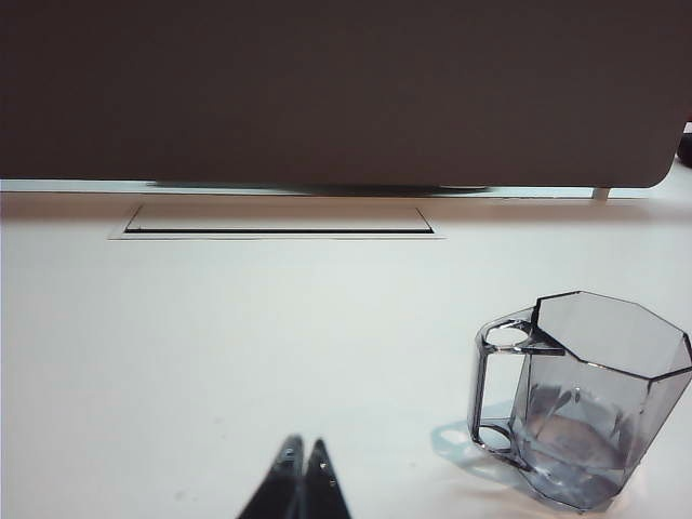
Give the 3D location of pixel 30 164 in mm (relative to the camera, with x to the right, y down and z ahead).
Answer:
(-421, -124, 639)

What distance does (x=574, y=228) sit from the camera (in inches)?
26.55

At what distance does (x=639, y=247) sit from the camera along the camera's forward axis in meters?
0.628

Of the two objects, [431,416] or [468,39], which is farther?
[468,39]

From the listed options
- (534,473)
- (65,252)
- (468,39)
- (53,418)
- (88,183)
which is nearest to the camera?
(534,473)

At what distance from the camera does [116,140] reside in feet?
2.087

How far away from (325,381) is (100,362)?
6.71 inches

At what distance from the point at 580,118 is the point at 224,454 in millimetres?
655

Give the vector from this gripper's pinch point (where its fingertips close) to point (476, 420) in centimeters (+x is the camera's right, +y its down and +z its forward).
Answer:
(7.9, 5.4, 18.8)

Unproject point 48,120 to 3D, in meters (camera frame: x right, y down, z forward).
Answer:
(-0.382, -0.175, 0.614)

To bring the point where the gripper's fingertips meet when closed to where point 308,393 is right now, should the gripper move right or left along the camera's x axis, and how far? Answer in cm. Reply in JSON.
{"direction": "left", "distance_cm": 2.4}

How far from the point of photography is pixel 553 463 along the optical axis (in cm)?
27.1

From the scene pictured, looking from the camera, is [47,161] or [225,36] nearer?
[225,36]

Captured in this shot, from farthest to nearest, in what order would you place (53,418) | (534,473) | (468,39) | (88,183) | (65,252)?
1. (88,183)
2. (468,39)
3. (65,252)
4. (53,418)
5. (534,473)

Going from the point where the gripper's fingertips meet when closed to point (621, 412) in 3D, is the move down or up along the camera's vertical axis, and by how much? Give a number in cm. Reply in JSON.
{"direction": "down", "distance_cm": 3.6}

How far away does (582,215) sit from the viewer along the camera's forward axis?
0.722 metres

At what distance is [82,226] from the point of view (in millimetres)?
586

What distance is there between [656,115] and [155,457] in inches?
30.69

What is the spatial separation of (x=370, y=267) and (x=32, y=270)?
33.9cm

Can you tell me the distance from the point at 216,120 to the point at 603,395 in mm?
559

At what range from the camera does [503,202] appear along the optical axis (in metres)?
0.753

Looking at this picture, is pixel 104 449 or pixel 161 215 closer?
pixel 104 449

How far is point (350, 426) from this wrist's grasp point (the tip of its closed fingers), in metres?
0.243

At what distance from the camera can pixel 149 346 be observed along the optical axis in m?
0.392

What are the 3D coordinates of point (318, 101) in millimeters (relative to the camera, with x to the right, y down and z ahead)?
(-48, -209, 643)

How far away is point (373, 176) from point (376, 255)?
18.7cm

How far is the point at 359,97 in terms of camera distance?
648 mm
